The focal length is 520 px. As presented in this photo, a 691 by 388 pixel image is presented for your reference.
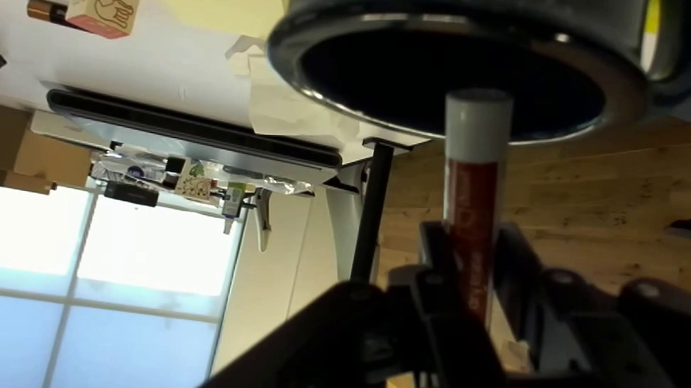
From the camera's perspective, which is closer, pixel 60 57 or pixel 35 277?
pixel 60 57

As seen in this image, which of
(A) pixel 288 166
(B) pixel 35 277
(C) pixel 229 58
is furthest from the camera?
(B) pixel 35 277

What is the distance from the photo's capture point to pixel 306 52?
0.140 metres

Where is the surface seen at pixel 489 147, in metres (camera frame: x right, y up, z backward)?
(0.039, 0.012, -0.138)

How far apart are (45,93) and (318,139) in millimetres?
390

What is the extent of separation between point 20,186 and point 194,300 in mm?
2879

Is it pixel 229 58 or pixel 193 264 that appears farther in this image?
pixel 193 264

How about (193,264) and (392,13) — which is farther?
(193,264)

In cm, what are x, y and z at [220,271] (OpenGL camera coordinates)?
(-93.6, -58.4, -402.2)

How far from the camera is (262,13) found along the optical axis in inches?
12.44

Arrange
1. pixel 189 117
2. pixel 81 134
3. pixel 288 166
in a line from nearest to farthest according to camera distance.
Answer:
pixel 189 117, pixel 288 166, pixel 81 134

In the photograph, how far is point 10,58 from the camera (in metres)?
0.601

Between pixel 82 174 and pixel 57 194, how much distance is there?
250.9 cm

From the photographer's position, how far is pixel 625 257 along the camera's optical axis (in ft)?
6.052

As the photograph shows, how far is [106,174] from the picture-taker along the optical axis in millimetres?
2160

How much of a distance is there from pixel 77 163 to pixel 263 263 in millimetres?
2740

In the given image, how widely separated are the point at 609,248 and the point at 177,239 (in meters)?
2.983

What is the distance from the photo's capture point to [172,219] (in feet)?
12.783

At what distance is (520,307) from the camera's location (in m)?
0.134

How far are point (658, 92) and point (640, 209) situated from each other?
6.337 feet

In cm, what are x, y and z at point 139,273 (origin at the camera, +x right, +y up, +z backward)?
(-146.2, -56.2, -384.2)

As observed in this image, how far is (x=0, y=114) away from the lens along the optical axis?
45.36 inches

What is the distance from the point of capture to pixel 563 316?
10.3 cm
